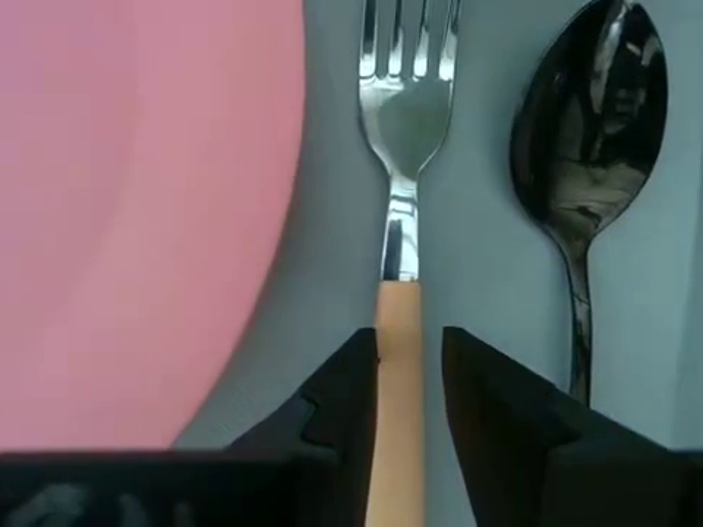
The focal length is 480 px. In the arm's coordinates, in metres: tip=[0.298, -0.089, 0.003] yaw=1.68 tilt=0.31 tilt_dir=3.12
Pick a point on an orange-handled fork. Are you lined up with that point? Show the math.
Orange-handled fork: pixel (402, 220)
Where the gripper would land: (414, 339)
Error right in the picture ≈ -0.003 m
Error up in the picture ≈ 0.029 m
Picture right, in the arm's axes = (cos(yaw), sin(yaw)) = (cos(1.68), sin(1.68)) = (-0.109, 0.994)
Picture up, in the arm's axes = (-sin(yaw), cos(yaw)) = (-0.994, -0.109)
Move = error right · picture right + error up · picture up = -0.003 · (-0.109, 0.994) + 0.029 · (-0.994, -0.109) = (-0.028, -0.006) m
Goal = tip + move = (0.298, -0.089) + (-0.028, -0.006) = (0.270, -0.095) m
Length of the move = √((-0.028)² + (-0.006)²) = 0.029 m
Lined up (within 0.02 m)? 0.029 ≥ 0.02, so no
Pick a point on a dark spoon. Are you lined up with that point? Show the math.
Dark spoon: pixel (589, 132)
Where the gripper would land: (414, 339)
Error right in the picture ≈ 0.043 m
Error up in the picture ≈ 0.051 m
Picture right, in the arm's axes = (cos(yaw), sin(yaw)) = (cos(1.68), sin(1.68)) = (-0.109, 0.994)
Picture up, in the arm's axes = (-sin(yaw), cos(yaw)) = (-0.994, -0.109)
Move = error right · picture right + error up · picture up = 0.043 · (-0.109, 0.994) + 0.051 · (-0.994, -0.109) = (-0.055, 0.037) m
Goal = tip + move = (0.298, -0.089) + (-0.055, 0.037) = (0.243, -0.052) m
Length of the move = √((-0.055)² + 0.037²) = 0.066 m
Lined up (within 0.02 m)? 0.066 ≥ 0.02, so no
